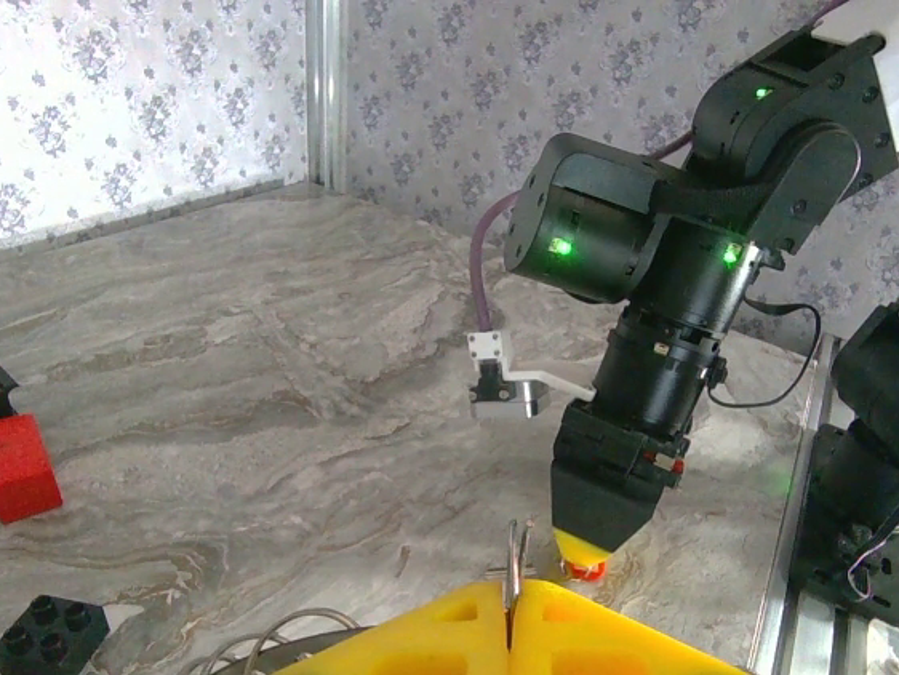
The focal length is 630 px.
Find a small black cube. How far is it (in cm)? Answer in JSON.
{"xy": [50, 643], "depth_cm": 27.9}
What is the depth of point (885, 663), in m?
0.359
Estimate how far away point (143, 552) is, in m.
0.346
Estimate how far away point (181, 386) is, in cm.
47.1
